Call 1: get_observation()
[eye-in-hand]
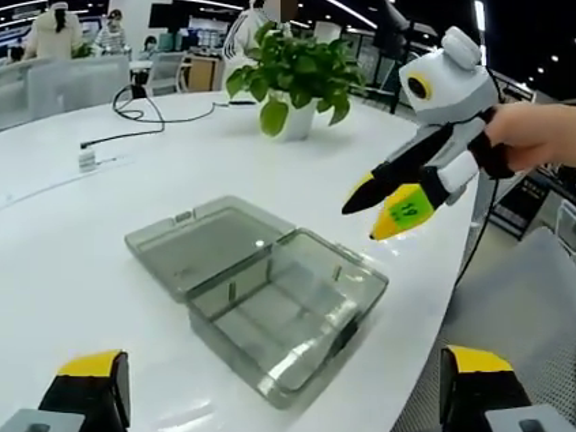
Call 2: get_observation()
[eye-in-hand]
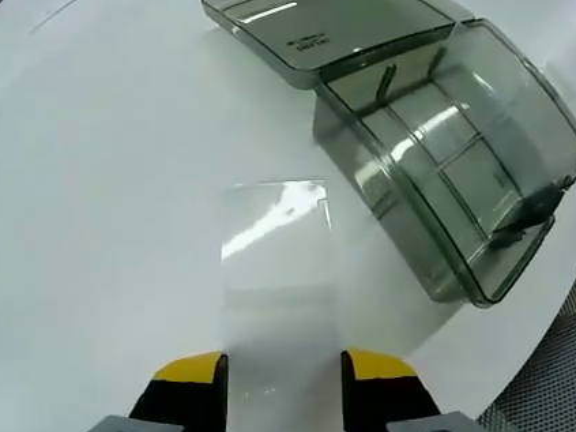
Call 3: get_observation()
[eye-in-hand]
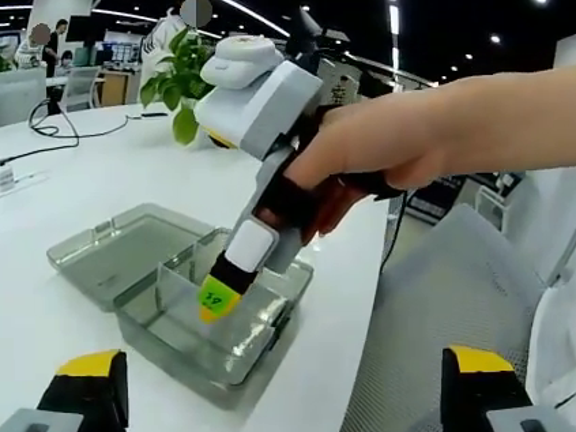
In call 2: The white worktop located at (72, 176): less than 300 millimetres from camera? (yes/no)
yes

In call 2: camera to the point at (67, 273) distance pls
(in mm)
I'd estimate 129 millimetres.

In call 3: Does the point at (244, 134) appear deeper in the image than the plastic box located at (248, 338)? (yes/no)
no

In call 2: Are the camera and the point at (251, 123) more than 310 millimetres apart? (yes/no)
no

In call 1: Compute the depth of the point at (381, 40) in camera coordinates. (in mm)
Approximately 1713 millimetres.

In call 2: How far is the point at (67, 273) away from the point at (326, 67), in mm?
I'd say 176 millimetres.

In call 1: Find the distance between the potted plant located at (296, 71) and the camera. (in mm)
Close to 630 millimetres.

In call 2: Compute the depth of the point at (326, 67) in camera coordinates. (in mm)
114 millimetres or so.

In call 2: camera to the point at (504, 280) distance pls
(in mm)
I'd say 87 millimetres.

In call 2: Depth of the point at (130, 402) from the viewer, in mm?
Around 111 millimetres.

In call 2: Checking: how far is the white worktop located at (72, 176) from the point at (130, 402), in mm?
Around 140 millimetres, point to point.

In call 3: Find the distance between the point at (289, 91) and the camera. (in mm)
The point at (289, 91) sits about 156 millimetres away.

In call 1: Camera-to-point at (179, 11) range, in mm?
Somewhere near 2995 millimetres.

